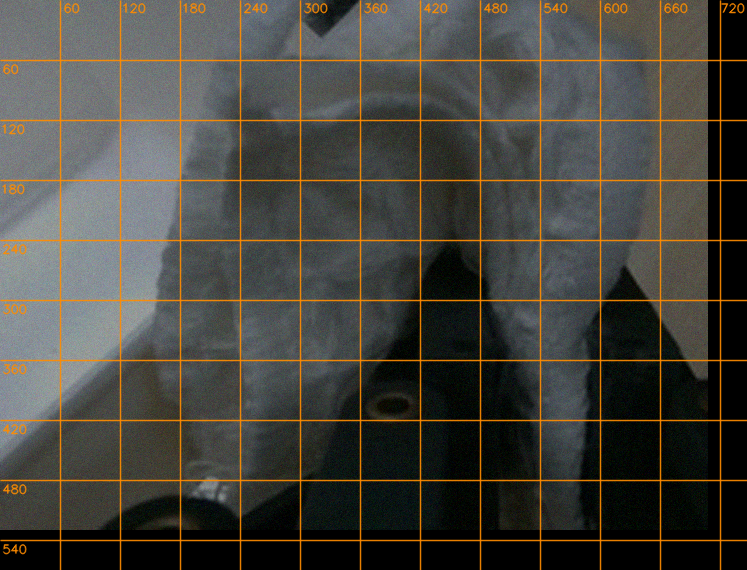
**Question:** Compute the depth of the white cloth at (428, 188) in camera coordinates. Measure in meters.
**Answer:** Somewhere near 0.092 m.

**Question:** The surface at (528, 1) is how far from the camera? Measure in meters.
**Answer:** Looks like 0.085 m.

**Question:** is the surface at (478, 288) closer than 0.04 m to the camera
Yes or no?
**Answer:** No

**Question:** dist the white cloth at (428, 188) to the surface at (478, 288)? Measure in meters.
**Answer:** Best guess: 0.015 m.

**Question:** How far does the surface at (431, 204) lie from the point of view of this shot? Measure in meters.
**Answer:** 0.093 m, roughly.

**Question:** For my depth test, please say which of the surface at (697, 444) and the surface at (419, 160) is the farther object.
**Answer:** the surface at (419, 160)

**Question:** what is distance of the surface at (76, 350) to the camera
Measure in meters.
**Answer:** 0.271 m, roughly.

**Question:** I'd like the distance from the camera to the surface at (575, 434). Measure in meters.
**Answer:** I'd say 0.080 m.

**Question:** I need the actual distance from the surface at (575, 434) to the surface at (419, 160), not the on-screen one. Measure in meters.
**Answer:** Just about 0.040 m.

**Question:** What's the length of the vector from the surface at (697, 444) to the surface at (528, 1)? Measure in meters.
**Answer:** That's roughly 0.058 m.

